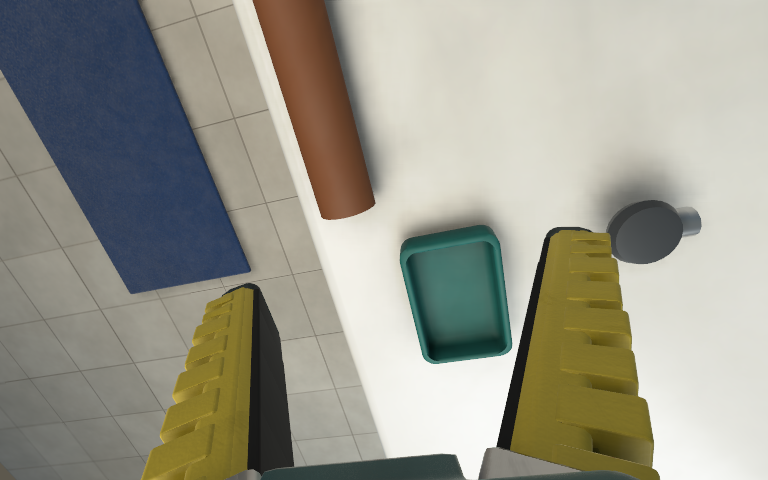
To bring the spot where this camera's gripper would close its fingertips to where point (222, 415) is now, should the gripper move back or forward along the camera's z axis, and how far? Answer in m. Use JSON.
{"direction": "back", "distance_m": 0.061}

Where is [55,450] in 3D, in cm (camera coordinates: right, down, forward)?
(-180.7, 115.8, 196.0)

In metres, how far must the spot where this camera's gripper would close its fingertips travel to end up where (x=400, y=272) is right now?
0.18

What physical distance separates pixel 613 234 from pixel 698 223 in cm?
5.6

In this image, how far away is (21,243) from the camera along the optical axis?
1444 millimetres

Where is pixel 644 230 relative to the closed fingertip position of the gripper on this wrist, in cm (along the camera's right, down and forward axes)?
(17.7, -2.6, 11.2)

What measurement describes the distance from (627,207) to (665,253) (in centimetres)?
4.4

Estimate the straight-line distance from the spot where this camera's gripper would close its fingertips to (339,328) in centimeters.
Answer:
140.7

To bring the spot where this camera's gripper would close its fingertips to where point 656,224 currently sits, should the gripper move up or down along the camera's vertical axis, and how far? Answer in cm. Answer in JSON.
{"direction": "up", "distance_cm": 3.0}

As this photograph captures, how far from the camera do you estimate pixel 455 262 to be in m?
0.31

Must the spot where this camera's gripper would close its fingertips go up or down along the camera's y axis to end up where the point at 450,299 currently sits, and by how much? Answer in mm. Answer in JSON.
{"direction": "down", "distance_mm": 35}

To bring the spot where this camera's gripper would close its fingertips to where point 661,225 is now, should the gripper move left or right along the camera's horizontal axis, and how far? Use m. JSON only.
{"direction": "right", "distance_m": 0.187}

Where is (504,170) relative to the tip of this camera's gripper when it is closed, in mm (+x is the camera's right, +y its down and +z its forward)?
(89, -74, 141)

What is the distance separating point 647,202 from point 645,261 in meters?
0.04

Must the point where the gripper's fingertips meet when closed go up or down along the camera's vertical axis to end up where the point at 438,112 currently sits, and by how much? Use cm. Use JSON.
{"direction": "up", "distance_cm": 11.5}

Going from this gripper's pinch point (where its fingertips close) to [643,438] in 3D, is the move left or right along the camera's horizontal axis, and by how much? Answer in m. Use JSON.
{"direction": "right", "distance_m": 0.033}

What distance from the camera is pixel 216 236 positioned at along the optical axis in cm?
133.4

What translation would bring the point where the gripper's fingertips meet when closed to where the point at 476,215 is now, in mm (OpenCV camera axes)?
(71, -39, 157)

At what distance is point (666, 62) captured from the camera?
24.4cm

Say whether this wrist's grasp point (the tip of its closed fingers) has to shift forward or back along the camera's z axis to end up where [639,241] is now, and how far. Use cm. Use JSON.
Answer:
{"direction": "forward", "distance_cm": 11.5}
